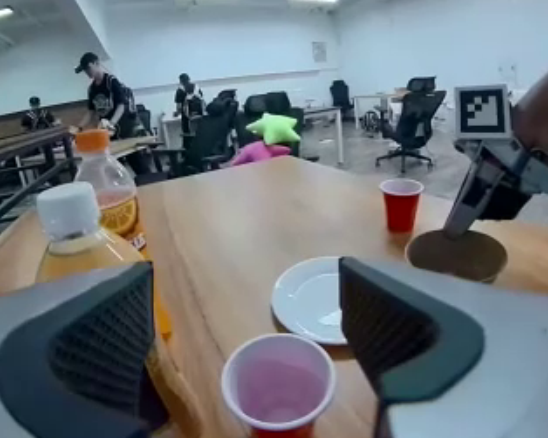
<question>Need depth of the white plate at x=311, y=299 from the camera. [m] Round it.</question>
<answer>0.35 m</answer>
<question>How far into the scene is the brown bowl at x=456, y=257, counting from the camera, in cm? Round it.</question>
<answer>32 cm</answer>
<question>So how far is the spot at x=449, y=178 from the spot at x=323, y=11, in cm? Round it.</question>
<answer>583 cm</answer>
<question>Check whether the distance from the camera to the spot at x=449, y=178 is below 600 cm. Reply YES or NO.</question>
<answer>YES</answer>
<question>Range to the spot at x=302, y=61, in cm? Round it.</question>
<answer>584 cm</answer>
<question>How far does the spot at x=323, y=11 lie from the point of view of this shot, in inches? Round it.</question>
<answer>216 in</answer>
